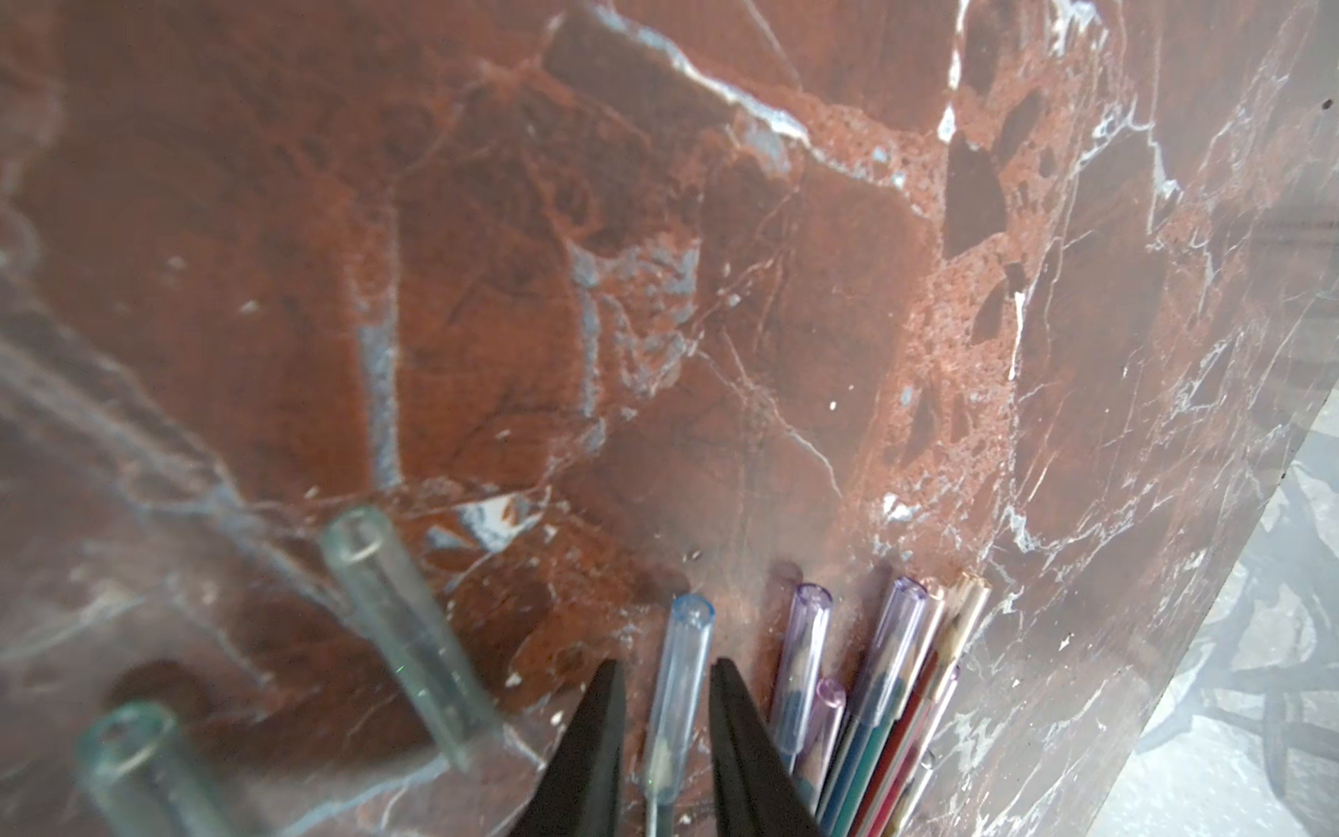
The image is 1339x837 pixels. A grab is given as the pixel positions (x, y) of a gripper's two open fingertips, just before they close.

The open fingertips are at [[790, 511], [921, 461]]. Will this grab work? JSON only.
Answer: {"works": false, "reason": "misses"}

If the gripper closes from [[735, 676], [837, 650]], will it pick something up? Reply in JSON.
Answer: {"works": true}

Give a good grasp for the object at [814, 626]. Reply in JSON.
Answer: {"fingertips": [[748, 674], [831, 642]]}

